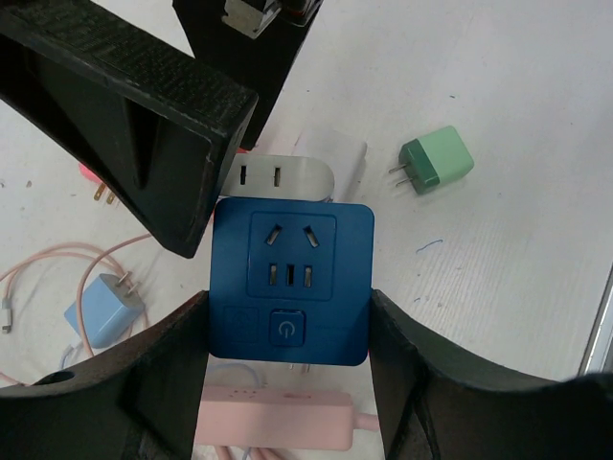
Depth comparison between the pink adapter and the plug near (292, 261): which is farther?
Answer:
The pink adapter.
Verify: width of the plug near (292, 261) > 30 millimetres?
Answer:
Yes.
